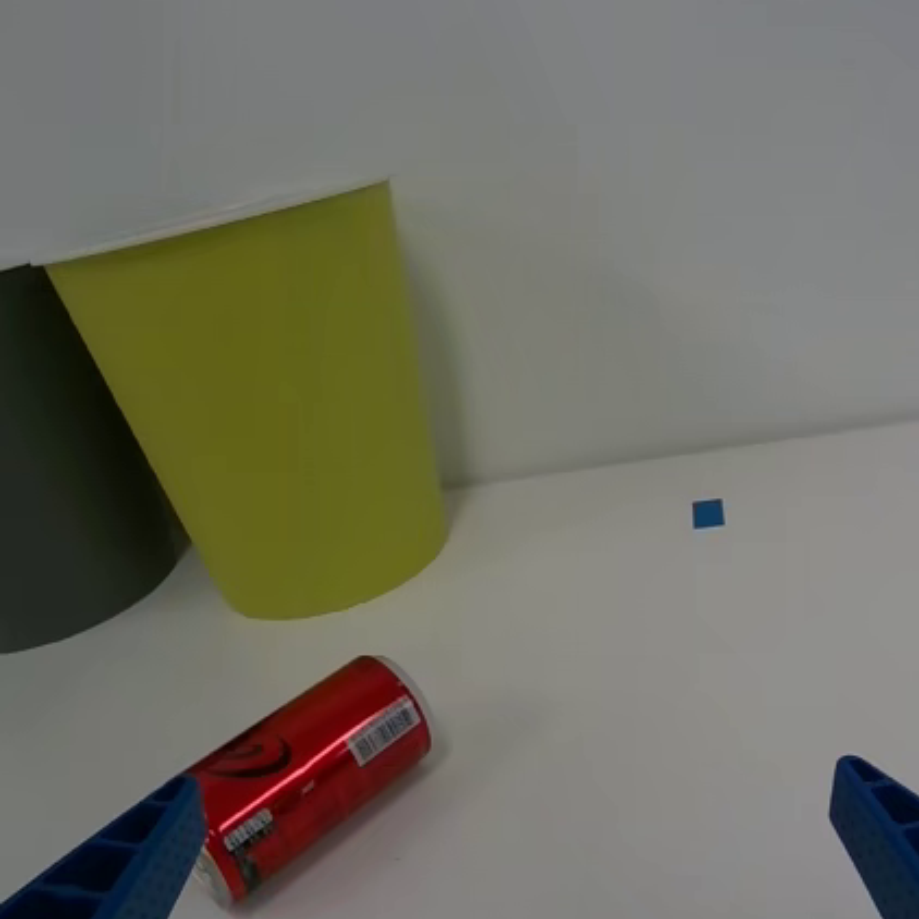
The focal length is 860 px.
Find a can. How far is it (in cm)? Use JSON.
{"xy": [260, 800], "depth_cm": 31.3}
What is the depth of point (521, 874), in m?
0.311
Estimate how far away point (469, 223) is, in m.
0.575
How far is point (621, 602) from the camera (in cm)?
46.7
